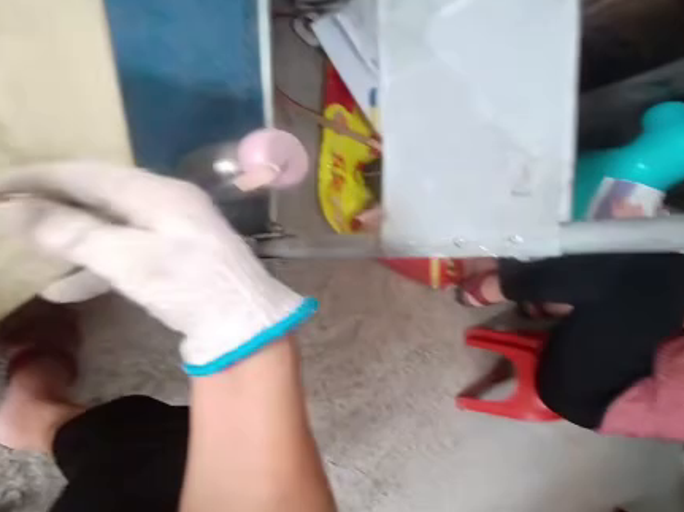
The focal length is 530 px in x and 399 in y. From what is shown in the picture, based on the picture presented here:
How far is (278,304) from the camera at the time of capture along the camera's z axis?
0.727 ft

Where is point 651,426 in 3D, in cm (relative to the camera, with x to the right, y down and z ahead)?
(53.7, 40.6, 105.7)

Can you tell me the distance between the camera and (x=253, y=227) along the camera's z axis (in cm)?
60.1

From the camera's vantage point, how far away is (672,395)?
1.029m

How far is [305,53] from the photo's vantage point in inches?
35.06

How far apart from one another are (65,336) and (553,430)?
1508mm

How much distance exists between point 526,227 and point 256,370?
24.7cm

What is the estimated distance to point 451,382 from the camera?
1229mm

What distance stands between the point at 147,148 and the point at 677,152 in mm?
1026

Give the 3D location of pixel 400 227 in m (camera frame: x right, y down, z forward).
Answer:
(0.043, -0.028, 0.452)

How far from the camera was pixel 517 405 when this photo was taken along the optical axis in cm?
119.5

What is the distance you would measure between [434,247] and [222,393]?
0.251 m

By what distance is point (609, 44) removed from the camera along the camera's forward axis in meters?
1.271

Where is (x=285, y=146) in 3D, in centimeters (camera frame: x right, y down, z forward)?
(-5.2, -12.1, 46.2)

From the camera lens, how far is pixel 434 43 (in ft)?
1.395

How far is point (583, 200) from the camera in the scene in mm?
1192
